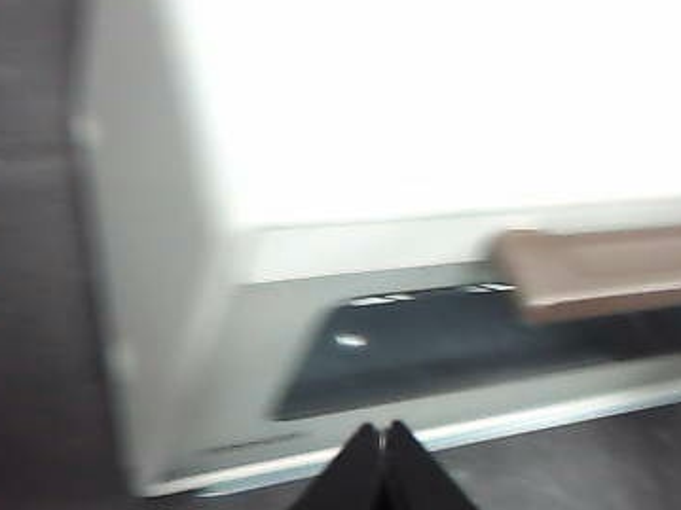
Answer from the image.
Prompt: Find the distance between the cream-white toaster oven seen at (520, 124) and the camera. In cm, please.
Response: ~25.7 centimeters

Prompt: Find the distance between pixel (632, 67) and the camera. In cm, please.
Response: ~29.4 centimeters

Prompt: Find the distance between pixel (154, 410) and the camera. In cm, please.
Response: ~30.1 centimeters

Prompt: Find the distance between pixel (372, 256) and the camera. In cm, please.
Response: ~23.9 centimeters

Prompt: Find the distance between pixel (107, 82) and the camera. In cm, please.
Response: ~36.2 centimeters

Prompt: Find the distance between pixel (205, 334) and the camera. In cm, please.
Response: ~25.2 centimeters

